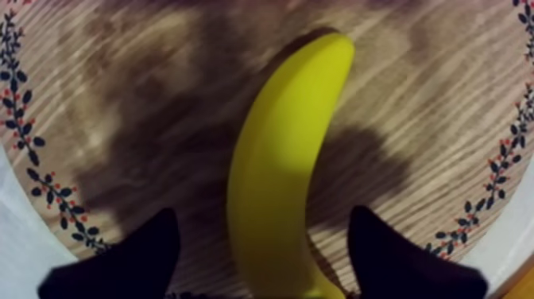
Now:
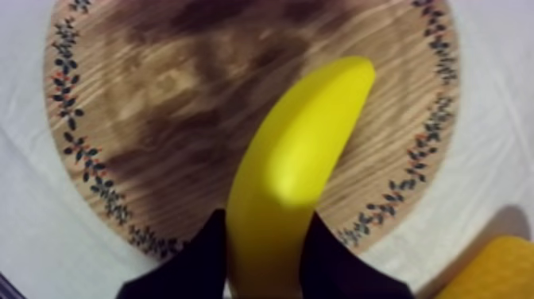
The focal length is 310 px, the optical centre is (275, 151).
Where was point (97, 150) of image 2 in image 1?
[70, 190]
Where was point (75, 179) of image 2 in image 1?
[52, 225]
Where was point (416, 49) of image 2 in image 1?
[504, 23]
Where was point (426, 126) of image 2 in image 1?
[512, 128]
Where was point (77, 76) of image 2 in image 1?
[29, 92]
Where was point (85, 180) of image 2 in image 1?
[64, 227]
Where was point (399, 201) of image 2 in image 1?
[473, 225]
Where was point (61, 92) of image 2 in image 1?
[13, 116]
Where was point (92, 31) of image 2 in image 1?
[39, 25]
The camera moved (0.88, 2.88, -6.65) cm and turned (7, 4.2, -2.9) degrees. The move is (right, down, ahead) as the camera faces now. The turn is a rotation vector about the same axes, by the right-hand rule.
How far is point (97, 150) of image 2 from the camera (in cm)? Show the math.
Match in image 1: (70, 190)
Lens distortion: too large to triangulate
Estimated depth ~ 18.3 cm
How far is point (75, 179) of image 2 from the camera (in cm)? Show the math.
Match in image 1: (52, 225)
Lens distortion: too large to triangulate
Estimated depth ~ 18.2 cm
